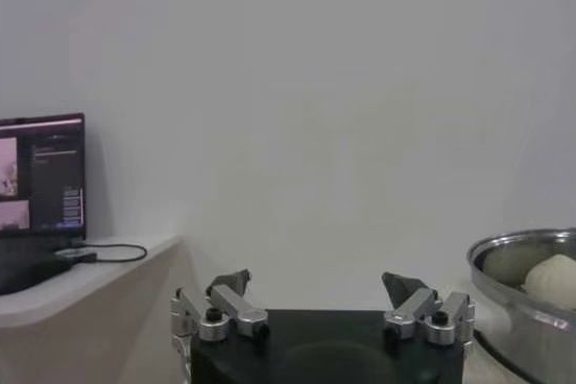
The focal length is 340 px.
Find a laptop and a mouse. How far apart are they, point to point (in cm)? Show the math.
Laptop: pixel (27, 199), depth ≈ 67.9 cm
Mouse: pixel (12, 274), depth ≈ 42.6 cm
Gap in the image plane ≈ 20.6 cm
Depth gap = 67.9 - 42.6 = 25.3 cm
Straight-line distance = sqrt(gap in the image plane^2 + depth gap^2) = sqrt(20.6^2 + 25.3^2) = 32.6 cm
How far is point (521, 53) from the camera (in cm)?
58.5
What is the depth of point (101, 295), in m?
0.739
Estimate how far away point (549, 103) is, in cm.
58.7
